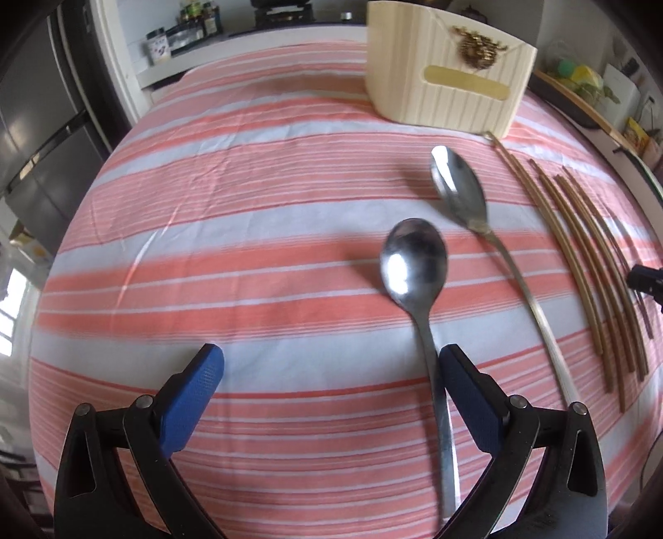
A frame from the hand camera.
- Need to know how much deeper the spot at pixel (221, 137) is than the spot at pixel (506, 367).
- Approximately 9.8 centimeters.
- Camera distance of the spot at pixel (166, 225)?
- Approximately 14.9 centimeters.
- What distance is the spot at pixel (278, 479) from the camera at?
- Approximately 8.0 centimeters.
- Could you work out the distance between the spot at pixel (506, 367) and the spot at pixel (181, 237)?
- Approximately 20.2 centimeters.
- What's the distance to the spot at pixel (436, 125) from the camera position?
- Approximately 20.4 centimeters.
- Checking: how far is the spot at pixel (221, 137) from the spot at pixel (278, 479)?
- Approximately 25.7 centimeters.
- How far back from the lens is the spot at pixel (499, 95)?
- Approximately 16.0 centimeters.
